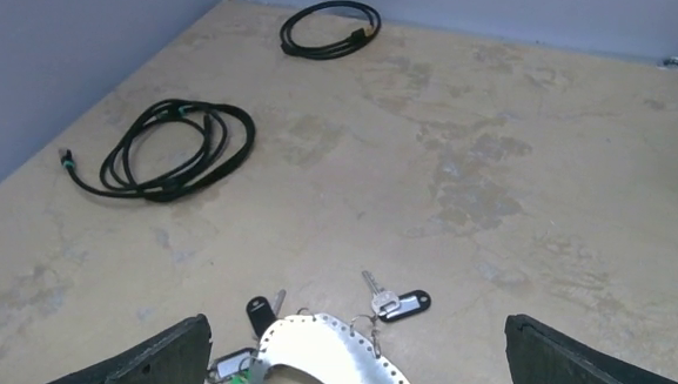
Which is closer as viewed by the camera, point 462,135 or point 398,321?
point 398,321

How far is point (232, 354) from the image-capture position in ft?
1.453

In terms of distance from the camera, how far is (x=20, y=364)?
485mm

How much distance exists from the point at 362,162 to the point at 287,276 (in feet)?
0.530

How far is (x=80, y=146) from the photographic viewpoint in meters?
0.706

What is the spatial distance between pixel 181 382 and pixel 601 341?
0.366 m

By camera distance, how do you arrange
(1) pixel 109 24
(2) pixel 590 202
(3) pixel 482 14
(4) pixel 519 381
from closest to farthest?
(4) pixel 519 381, (2) pixel 590 202, (3) pixel 482 14, (1) pixel 109 24

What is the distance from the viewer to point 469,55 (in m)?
0.671

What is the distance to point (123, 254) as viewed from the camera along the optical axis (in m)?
0.555

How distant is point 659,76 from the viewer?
1.880 ft

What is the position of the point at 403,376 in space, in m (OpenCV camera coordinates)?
(0.052, 0.148, 0.397)

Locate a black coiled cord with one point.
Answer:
[235,142]

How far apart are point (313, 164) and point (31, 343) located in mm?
336

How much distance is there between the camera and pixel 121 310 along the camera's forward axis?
50.4 centimetres

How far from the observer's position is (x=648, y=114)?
53.7cm

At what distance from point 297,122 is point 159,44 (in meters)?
0.367

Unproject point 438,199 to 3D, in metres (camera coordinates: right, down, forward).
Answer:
(0.102, 0.008, 0.518)

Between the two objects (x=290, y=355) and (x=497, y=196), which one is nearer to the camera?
(x=290, y=355)
